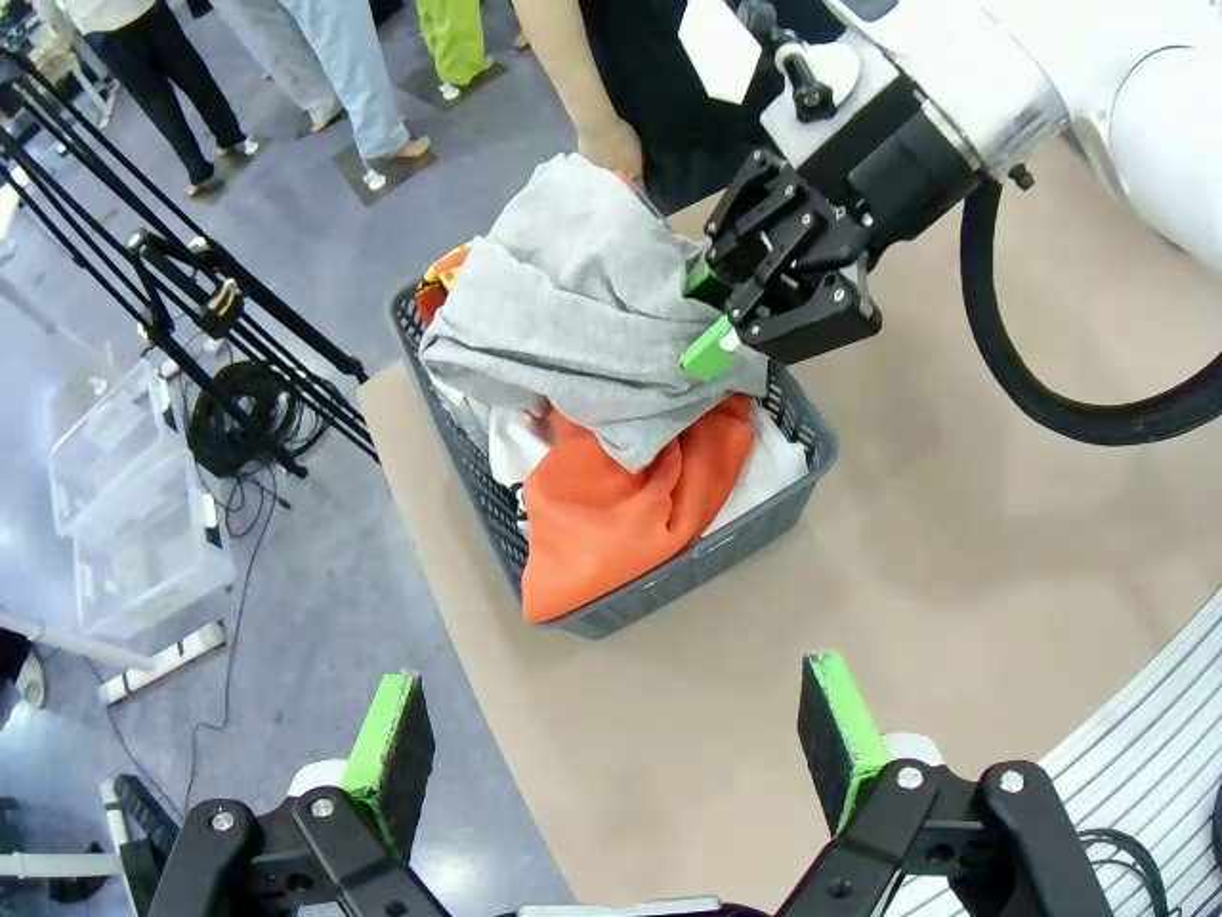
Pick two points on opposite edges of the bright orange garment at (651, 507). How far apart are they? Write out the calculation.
Physical size ≈ 12.3 cm
Endpoints: (528, 517), (722, 502)
Size in the image = √((722 - 528)² + (517 - 502)²) = 195 px
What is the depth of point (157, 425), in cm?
166.5
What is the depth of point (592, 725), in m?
0.49
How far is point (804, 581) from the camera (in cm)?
50.5
